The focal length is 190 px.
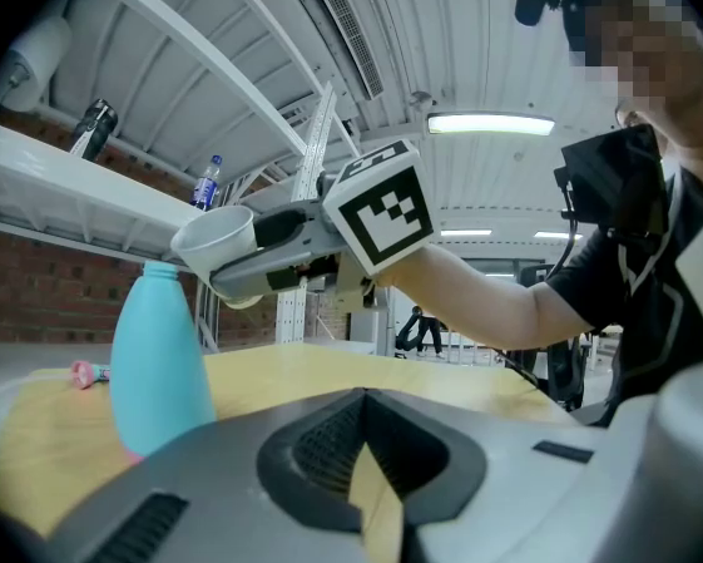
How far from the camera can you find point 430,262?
18.7 cm

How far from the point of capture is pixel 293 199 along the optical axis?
60.8 cm

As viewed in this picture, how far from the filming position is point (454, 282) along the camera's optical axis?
18.8 cm

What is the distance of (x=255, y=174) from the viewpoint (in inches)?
30.47

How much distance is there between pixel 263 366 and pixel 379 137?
224.7 cm

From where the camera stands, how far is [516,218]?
263.8 centimetres

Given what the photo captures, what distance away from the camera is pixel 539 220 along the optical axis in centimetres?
243.9

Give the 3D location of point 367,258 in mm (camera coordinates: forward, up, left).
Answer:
(134, 16, -11)

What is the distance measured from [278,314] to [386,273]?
448 mm

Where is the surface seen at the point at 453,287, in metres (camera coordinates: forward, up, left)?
(0.189, -0.006, -0.110)

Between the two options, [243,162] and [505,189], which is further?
[505,189]

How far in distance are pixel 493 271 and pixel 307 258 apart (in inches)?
213.81

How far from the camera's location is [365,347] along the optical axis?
1238 millimetres

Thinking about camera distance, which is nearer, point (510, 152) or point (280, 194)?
point (280, 194)

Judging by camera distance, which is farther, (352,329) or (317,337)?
(352,329)

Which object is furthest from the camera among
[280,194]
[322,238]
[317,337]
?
[317,337]

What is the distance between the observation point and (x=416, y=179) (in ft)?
0.35

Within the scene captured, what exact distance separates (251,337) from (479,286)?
1250 millimetres

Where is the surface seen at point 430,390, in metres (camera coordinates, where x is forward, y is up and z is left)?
(0.241, -0.163, -0.116)

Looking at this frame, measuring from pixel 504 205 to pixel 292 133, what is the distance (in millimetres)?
3635

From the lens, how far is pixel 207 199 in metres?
0.43

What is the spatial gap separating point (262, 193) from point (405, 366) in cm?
101.3

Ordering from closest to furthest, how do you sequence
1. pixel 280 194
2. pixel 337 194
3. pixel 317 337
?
pixel 337 194 < pixel 280 194 < pixel 317 337
